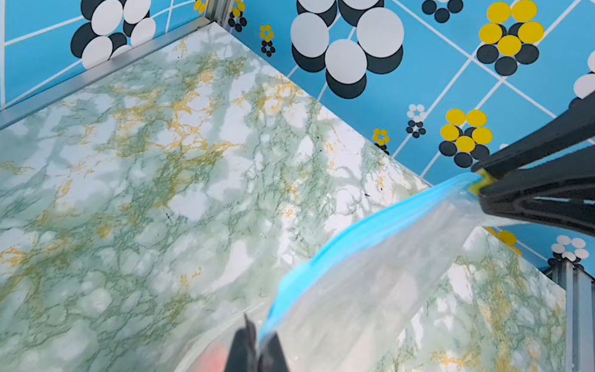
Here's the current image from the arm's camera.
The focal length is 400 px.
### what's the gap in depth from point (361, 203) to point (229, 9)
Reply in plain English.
It's 5.2 inches deeper.

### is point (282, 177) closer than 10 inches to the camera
no

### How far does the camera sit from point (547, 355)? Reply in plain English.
23.3 inches from the camera.

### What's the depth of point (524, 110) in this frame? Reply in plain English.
I'd say 24.3 inches.

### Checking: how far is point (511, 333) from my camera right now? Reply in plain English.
I'd say 23.1 inches.

